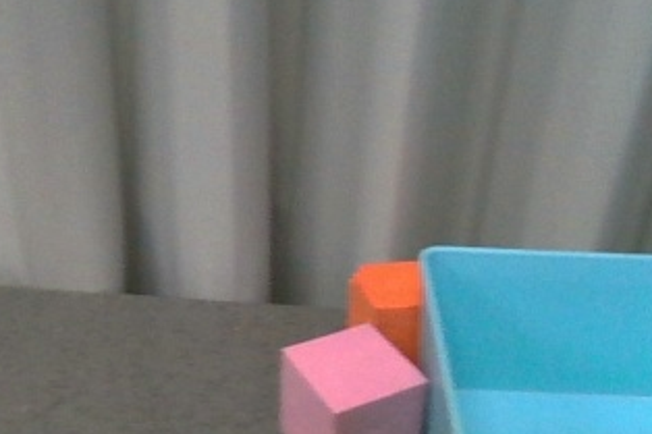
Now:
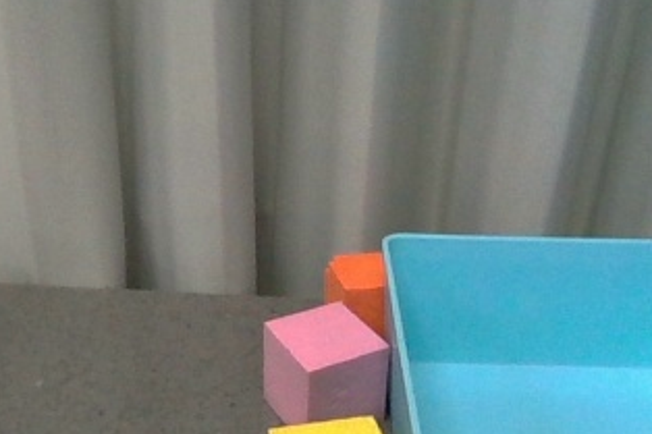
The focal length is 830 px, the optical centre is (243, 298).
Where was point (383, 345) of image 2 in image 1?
[420, 379]
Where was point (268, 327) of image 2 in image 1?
[287, 353]
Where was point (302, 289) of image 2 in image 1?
[322, 294]
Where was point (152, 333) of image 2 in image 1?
[154, 348]
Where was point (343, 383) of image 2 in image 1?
[374, 422]
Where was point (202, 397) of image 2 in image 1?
[210, 429]
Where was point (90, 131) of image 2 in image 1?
[85, 120]
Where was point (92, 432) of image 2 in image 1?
out of view
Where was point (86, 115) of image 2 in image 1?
[80, 101]
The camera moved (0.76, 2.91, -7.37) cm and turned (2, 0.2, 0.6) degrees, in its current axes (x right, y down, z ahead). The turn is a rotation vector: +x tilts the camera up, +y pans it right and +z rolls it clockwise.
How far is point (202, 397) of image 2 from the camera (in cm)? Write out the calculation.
Match in image 1: (210, 429)
Lens distortion: small
Corrected for the turn = (210, 429) rotated by (-2, -0.2, -0.6) degrees = (208, 459)
Parallax in y = 459 - 397 = 62 px
Pixels from centre = 459 - 298 = 161 px
Depth = (focal length * move down - pixels from centre * move ahead) / parallax = (830 * 2.91 - 161 * (-7.37)) / 62 = (2415.3 - (-1186.57)) / 62 = 3601.87 / 62 = 58.1 cm
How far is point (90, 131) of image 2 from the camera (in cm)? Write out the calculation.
Match in image 1: (85, 120)
Lens distortion: small
Corrected for the turn = (85, 120) rotated by (-2, -0.2, -0.6) degrees = (81, 152)
Parallax in y = 152 - 131 = 21 px
Pixels from centre = 152 - 298 = -146 px
Depth = (focal length * move down - pixels from centre * move ahead) / parallax = (830 * 2.91 - (-146) * (-7.37)) / 21 = (2415.3 - 1076.02) / 21 = 1339.28 / 21 = 63.8 cm
